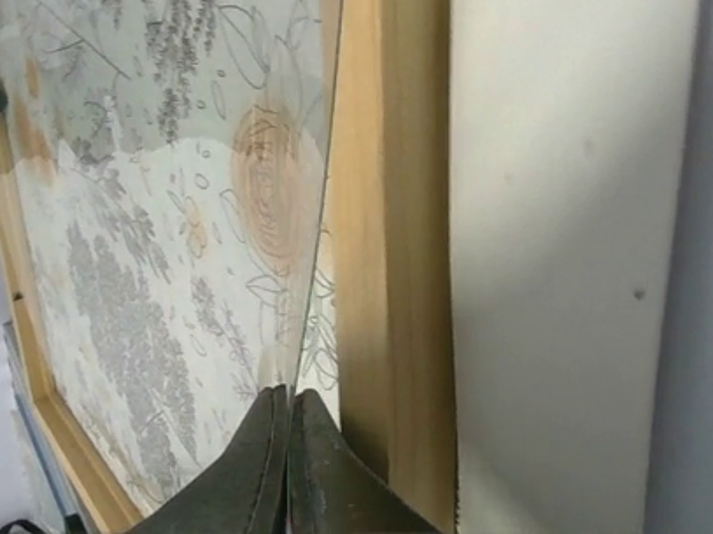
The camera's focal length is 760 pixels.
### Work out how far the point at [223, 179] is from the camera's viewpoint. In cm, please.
19.4cm

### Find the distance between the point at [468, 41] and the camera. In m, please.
0.107m

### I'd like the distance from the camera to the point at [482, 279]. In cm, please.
11.3cm

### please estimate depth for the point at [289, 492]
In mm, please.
94mm

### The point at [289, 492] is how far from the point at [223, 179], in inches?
4.5in

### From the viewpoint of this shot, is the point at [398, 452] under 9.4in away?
yes

